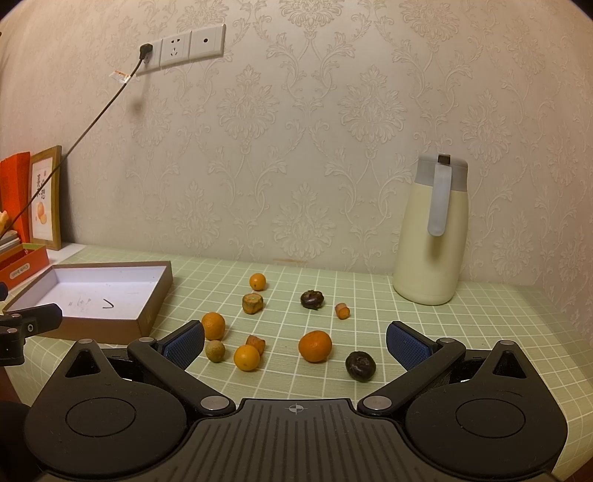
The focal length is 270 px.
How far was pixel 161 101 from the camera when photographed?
1.795ft

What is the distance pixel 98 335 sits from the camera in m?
0.33

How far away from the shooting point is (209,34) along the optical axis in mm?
464

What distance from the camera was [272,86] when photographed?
0.51m

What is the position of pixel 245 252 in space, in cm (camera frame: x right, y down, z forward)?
(-12.1, -0.9, 65.3)

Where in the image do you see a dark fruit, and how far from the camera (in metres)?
(360, 366), 0.306 metres

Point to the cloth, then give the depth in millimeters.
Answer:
[482,334], 380 millimeters

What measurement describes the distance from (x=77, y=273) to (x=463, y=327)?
791 millimetres

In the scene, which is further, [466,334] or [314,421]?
[466,334]

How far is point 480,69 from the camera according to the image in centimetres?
40.6

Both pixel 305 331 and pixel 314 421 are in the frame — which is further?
pixel 305 331

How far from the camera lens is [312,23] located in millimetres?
439

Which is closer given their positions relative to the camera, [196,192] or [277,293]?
[277,293]

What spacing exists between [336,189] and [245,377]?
1.353ft

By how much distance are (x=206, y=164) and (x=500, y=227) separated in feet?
2.31

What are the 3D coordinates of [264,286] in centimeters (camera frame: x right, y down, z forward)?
(-6.0, 5.7, 51.6)

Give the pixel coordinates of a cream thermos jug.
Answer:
(432, 237)

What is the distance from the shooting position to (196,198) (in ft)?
2.05

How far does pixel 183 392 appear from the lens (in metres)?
0.06

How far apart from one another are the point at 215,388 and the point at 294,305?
216 millimetres

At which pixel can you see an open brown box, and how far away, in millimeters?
(148,315), 375 millimeters
